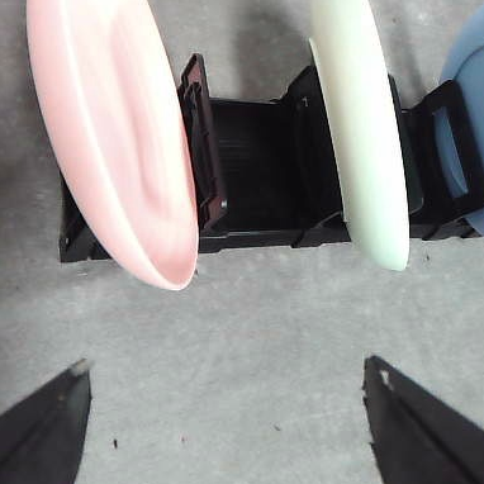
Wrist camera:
Question: Tell me whether the jaws would still fall short of the rack at (257,176) once pushed 0.17 meters along their axis.
A: Yes
B: No
Answer: A

Question: What lateral correction lines the TCP up with the rack at (257,176)?
A: right 0.021 meters
B: left 0.021 meters
Answer: A

